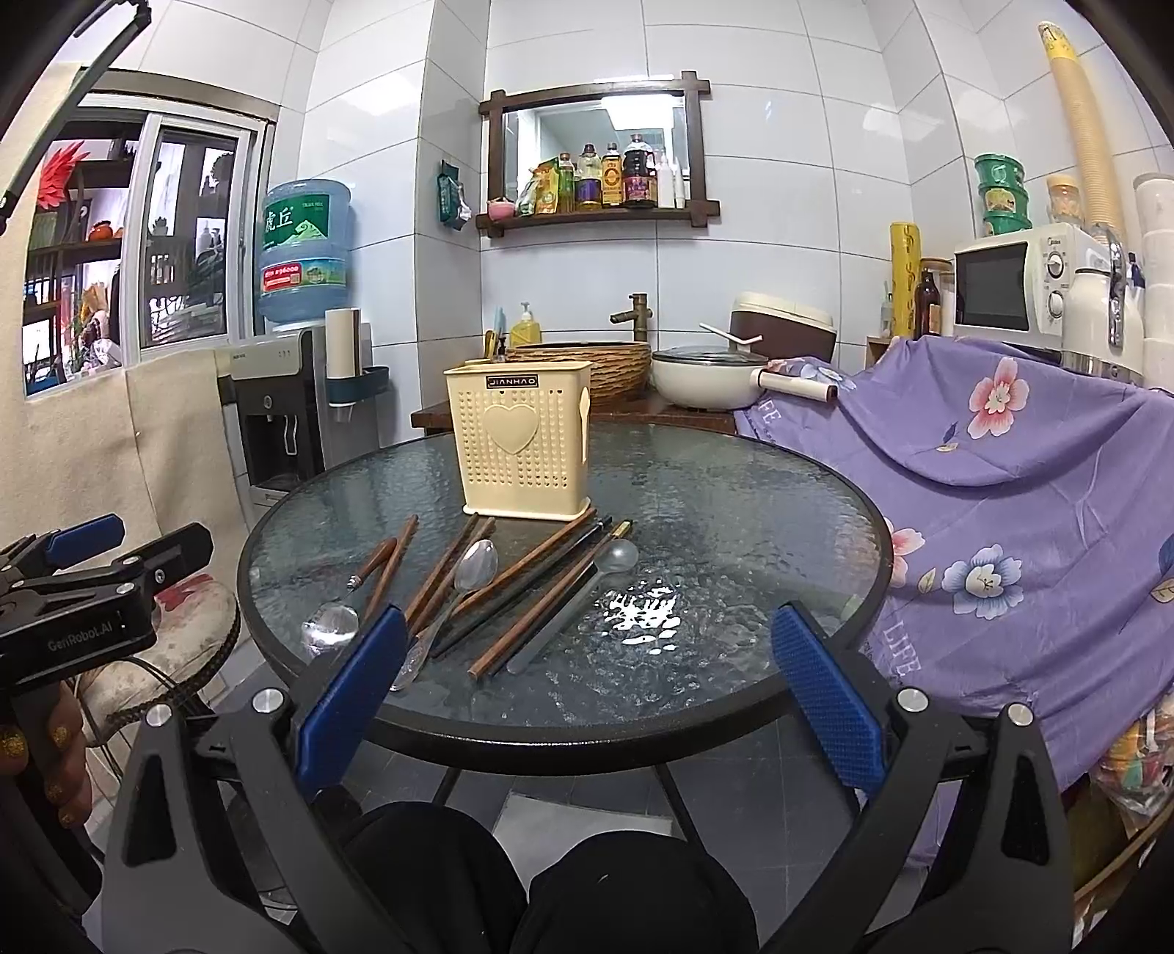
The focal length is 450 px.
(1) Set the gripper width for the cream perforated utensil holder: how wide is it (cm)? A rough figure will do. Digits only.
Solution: 14
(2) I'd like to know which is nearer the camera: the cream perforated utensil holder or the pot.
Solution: cream perforated utensil holder
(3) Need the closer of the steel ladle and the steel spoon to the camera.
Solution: steel ladle
